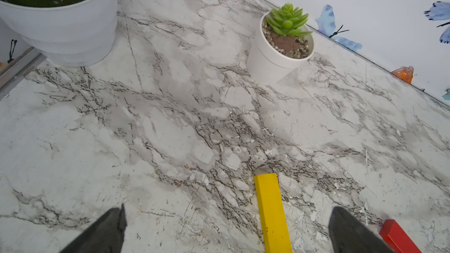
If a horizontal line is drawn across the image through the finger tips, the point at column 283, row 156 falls above it.
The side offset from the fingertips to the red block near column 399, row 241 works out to 25.3 centimeters right.
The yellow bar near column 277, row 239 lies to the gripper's right.
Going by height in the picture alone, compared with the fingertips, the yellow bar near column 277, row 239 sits lower.
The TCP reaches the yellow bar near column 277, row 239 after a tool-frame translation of 6.7 centimeters right, 17.5 centimeters down and 9.4 centimeters forward.
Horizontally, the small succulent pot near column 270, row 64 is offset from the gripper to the right.
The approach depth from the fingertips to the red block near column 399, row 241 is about 11.6 centimeters.
